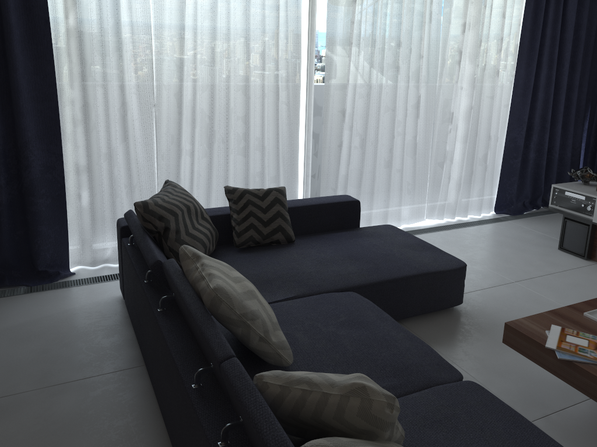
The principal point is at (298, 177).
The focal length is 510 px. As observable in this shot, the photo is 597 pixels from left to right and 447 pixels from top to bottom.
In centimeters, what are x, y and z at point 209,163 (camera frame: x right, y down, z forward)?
(-65, -10, 375)

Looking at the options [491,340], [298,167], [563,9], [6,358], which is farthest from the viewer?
[563,9]

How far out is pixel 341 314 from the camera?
93.9 inches

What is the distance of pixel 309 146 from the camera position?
13.8 ft

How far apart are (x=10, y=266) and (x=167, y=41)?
1.79 meters

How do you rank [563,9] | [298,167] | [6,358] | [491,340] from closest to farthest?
1. [6,358]
2. [491,340]
3. [298,167]
4. [563,9]

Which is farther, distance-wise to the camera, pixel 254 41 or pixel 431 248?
pixel 254 41

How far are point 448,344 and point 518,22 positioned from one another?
3.27 meters

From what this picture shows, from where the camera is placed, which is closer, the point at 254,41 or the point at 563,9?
the point at 254,41

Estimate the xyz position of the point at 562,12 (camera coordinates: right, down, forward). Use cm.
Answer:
(254, -159, 496)

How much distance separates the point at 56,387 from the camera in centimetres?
230

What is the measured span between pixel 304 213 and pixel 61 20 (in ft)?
6.42

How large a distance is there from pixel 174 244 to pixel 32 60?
151 cm

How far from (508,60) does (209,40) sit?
9.43 feet

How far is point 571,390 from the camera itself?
238 cm

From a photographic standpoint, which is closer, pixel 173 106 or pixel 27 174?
pixel 27 174

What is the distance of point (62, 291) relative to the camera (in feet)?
10.6

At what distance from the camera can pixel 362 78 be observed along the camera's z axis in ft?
13.7

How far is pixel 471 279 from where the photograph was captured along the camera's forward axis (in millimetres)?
3585

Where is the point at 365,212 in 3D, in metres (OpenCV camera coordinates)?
(0.58, 0.30, 4.44)

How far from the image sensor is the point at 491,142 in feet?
16.2

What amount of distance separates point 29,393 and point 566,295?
10.3 feet

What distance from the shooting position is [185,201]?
284 centimetres
